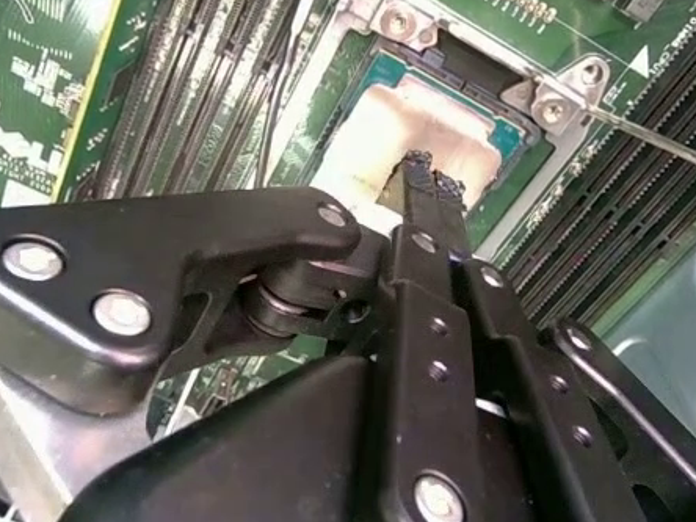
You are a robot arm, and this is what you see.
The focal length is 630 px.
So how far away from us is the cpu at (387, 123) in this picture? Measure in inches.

I'd say 6.4 inches.

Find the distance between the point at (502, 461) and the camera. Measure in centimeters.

Maybe 8.3 centimeters.

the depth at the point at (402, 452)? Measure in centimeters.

I'd estimate 6.5 centimeters.

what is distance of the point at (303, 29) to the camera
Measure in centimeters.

Depth: 15.6 centimeters.

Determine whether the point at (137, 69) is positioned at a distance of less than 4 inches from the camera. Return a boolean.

false

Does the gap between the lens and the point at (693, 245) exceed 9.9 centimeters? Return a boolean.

true

